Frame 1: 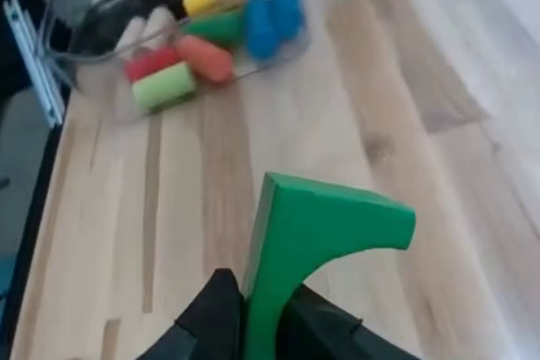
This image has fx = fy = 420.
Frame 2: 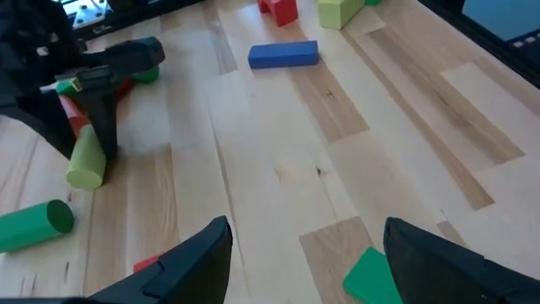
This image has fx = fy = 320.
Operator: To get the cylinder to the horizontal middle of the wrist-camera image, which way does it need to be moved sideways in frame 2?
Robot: Right.
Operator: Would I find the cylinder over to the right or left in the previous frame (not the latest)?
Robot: Left.
